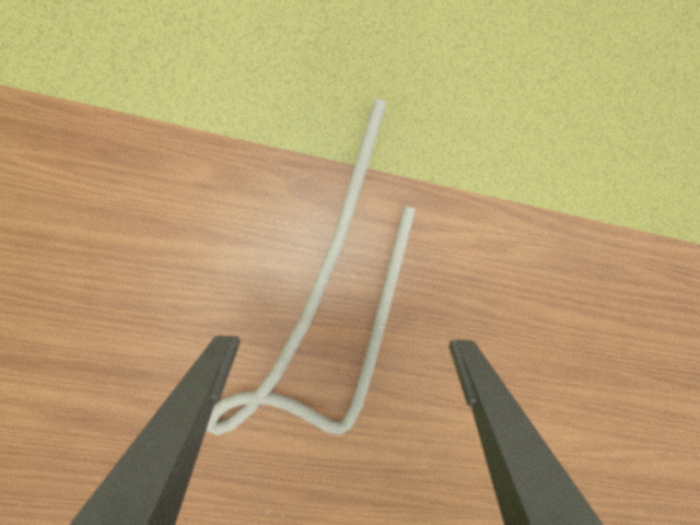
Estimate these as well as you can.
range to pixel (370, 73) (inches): 6
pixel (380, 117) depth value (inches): 5
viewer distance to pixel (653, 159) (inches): 6
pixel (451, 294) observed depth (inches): 6
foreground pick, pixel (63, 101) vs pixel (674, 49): pixel (63, 101)
